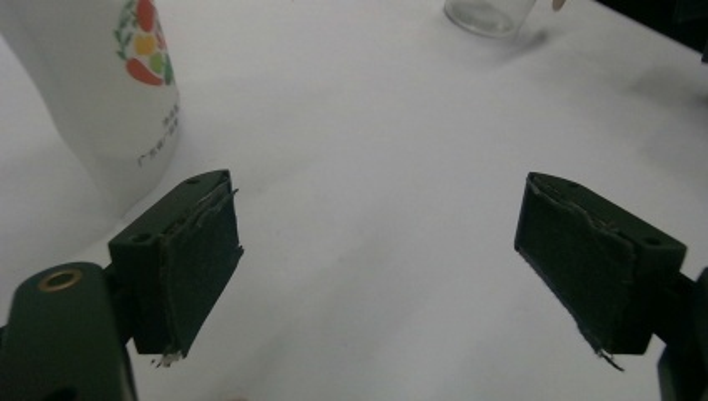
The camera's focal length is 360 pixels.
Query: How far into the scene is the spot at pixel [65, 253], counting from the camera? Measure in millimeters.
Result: 156 mm
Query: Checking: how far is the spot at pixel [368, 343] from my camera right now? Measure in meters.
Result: 0.153 m
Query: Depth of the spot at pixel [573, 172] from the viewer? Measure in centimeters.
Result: 24.4 cm
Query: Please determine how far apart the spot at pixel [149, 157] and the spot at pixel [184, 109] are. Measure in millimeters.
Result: 62 mm
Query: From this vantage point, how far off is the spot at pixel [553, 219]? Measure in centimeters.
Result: 8.8 cm
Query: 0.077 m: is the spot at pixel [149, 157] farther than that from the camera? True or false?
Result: True
